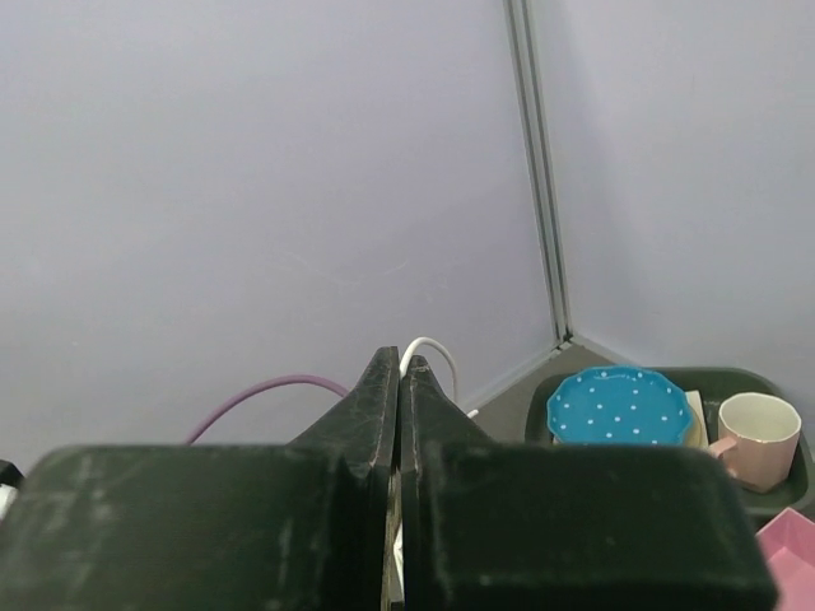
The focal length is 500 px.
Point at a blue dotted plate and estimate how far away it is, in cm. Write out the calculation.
Position in the image: (618, 404)
Opposite edges: (548, 404), (687, 404)
Apparent size = 687 - 548 = 139 px
True size: about 19.2 cm
Distance = focal length * true size / apparent size = 500 * 19.2 / 139 = 69.1 cm
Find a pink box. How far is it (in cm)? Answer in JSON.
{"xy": [787, 537], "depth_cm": 56.1}
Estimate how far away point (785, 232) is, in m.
0.594
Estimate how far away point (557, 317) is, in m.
1.030
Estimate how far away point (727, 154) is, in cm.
61.0
